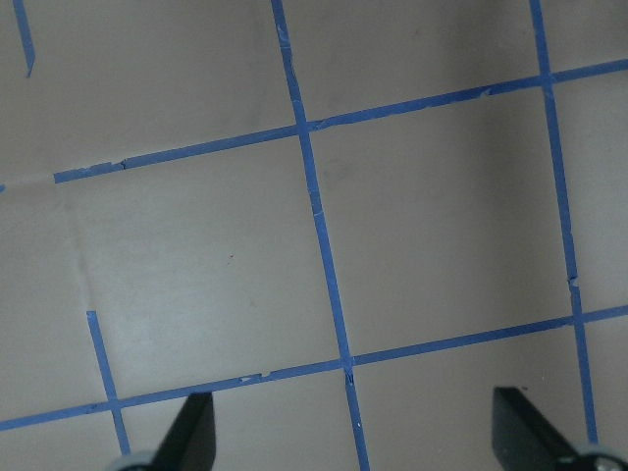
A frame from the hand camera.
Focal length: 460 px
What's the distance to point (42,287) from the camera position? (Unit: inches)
18.2 in
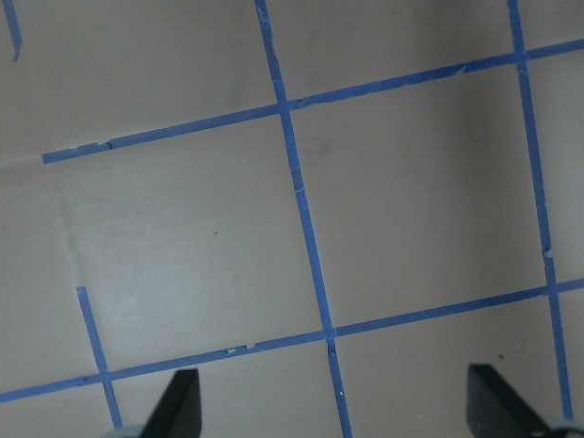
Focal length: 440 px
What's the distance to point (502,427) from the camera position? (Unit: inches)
4.6 in
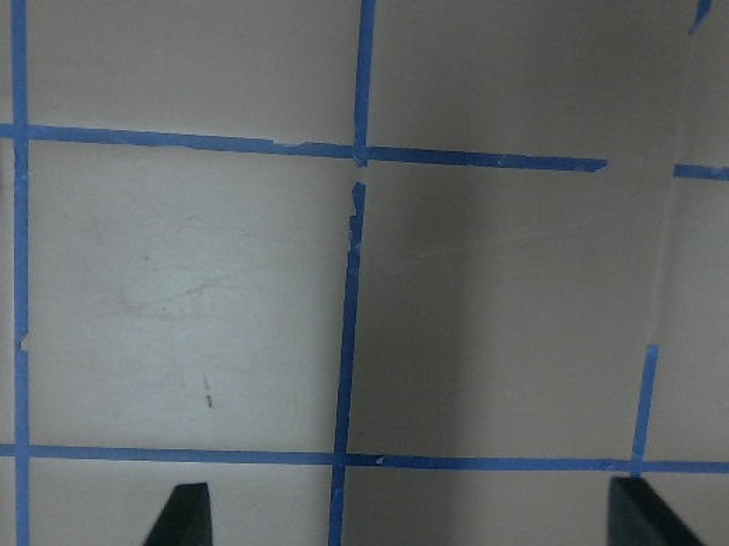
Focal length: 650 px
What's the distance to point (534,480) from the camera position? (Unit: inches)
20.9 in
